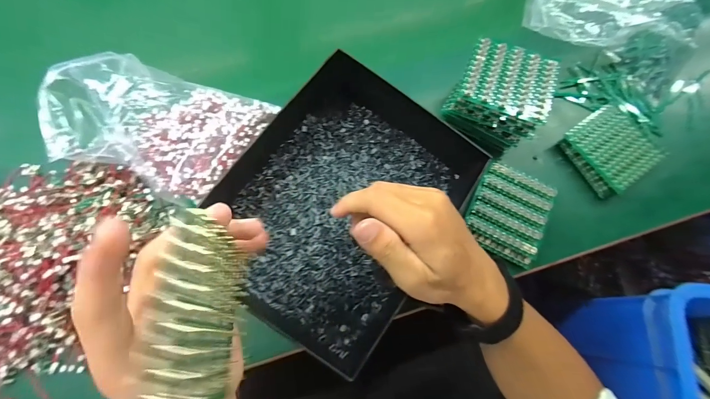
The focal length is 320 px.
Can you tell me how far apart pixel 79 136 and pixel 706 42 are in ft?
2.892

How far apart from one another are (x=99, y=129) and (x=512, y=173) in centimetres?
44.0

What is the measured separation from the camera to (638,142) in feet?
1.264

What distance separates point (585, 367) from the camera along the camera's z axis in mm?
314

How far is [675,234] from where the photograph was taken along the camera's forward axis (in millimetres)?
701

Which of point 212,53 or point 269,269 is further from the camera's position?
point 212,53

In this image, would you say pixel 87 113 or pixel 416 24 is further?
pixel 416 24

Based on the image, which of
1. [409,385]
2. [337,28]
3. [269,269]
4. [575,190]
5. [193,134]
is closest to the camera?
[269,269]

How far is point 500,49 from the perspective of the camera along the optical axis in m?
0.338

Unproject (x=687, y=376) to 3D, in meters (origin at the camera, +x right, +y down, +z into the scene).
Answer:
(0.386, 0.206, 0.375)

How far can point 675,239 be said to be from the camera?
709 mm

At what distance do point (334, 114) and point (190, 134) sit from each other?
151 millimetres

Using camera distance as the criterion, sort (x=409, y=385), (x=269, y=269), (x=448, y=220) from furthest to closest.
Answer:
(x=409, y=385)
(x=269, y=269)
(x=448, y=220)

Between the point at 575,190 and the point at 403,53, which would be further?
the point at 403,53

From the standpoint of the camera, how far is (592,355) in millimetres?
539

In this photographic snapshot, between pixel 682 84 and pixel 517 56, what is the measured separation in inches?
13.87

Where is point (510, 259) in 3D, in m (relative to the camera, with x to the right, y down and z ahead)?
(0.170, 0.065, 0.351)

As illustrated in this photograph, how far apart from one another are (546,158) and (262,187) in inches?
13.30

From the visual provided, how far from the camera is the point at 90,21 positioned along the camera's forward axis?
22.26 inches

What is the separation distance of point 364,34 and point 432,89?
7.17 inches

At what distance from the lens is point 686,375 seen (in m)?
0.375

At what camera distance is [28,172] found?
0.370 m

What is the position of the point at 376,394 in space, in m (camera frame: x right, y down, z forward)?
(0.031, 0.284, 0.468)
